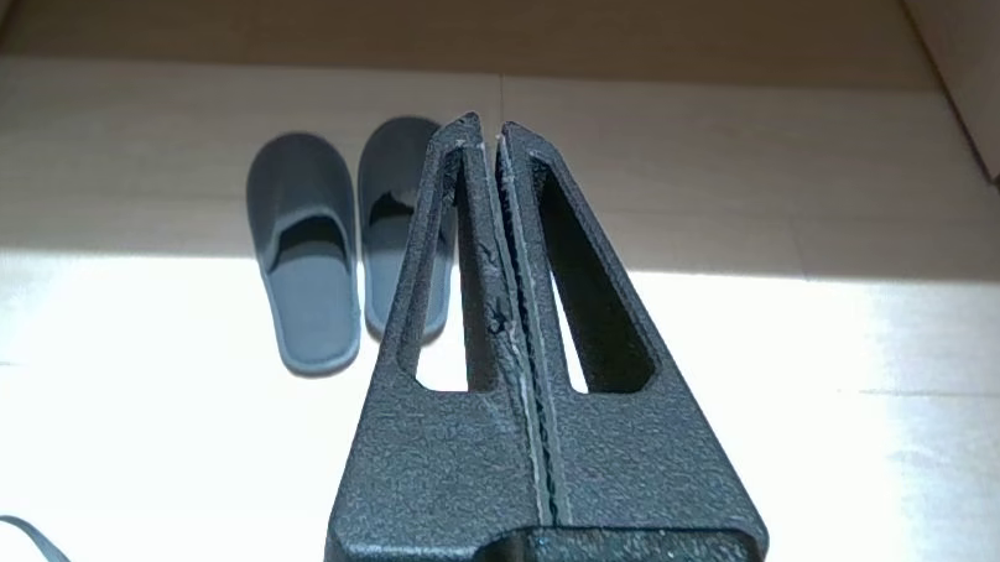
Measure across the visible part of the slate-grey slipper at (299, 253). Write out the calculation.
Real span: about 9.6 cm
Opposite edges: (258, 256), (354, 251)
Span in pixels = sqrt((354 - 258)^2 + (256 - 251)^2) = 96 px
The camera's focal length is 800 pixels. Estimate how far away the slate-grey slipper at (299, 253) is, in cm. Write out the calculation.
Distance = focal length * real span / span in pixels = 800 * 9.6 / 96 = 80.0 cm
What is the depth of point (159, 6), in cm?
100.8
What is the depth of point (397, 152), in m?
0.841
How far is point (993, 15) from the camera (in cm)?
89.4
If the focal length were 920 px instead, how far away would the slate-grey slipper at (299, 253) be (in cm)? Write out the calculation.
Distance = focal length * real span / span in pixels = 920 * 9.6 / 96 = 92.0 cm
